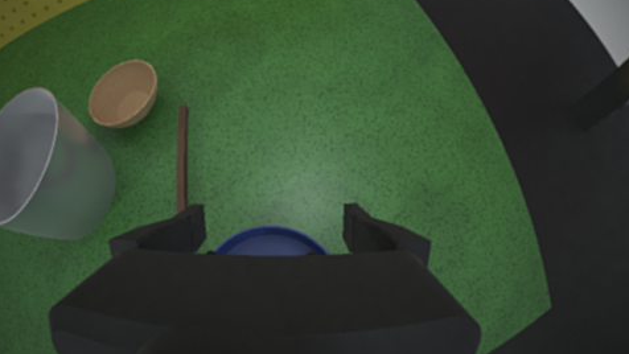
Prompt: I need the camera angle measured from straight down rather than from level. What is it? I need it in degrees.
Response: About 20 deg

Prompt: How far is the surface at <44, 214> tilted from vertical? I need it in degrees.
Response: About 1 deg

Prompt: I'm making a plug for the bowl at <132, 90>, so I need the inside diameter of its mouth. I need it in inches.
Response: About 3.7 in

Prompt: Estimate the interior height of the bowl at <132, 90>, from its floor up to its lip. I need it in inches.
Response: About 1.5 in

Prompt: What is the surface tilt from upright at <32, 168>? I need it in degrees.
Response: About 5 deg

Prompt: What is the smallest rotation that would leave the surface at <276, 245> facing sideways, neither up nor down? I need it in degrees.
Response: About 90 deg

